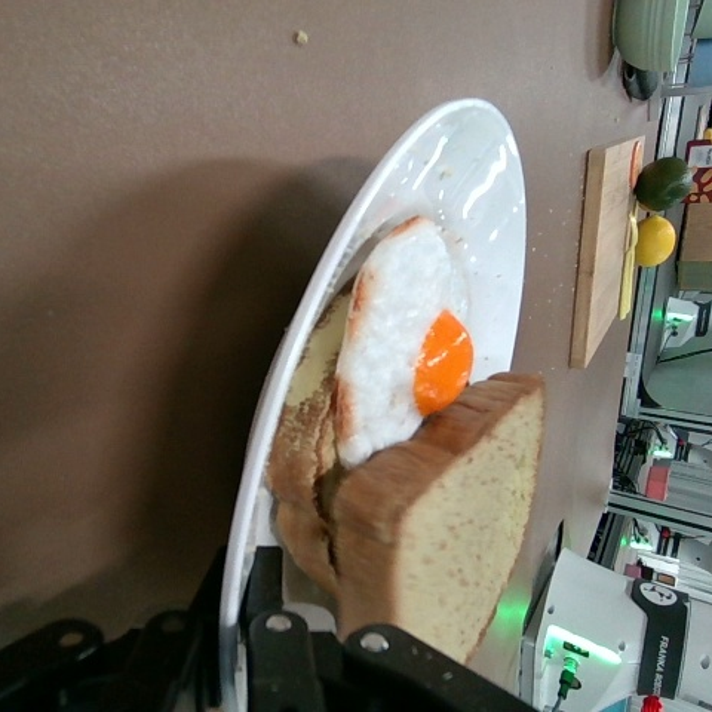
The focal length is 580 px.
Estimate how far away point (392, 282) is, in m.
0.151
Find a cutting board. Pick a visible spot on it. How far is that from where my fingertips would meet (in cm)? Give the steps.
Where the fingertips would meet: pixel (244, 579), depth: about 16.4 cm
Cutting board: pixel (613, 163), depth: about 61.0 cm
Forward = object depth - fingertip depth = 61.0 - 16.4 = 44.6 cm
Right of the fingertips: about 36.6 cm
Down from the fingertips: about -27.5 cm
Straight-line distance = sqrt(forward^2 + right^2 + down^2) = sqrt(44.6^2 + 36.6^2 + (-27.5)^2) = 63.9 cm
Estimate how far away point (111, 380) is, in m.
0.135
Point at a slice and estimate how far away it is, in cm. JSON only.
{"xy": [432, 515], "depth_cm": 14.8}
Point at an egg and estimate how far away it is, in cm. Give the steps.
Pixel: (405, 356)
Edge pixels: (403, 223), (403, 439)
Span in the image = 439 - 223 = 216 px
Real span: about 6.1 cm
Depth = focal length * real span / span in the image = 580 * 6.1 / 216 = 16.4 cm
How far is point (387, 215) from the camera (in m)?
0.170
